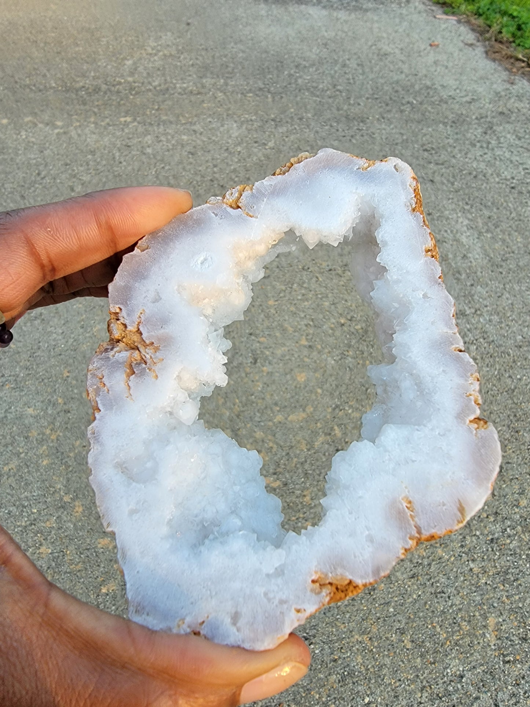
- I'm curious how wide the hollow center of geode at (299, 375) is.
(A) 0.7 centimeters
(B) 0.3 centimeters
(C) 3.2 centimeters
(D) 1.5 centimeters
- (C) 3.2 centimeters
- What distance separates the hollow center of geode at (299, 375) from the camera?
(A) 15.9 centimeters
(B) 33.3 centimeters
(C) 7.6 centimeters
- (A) 15.9 centimeters
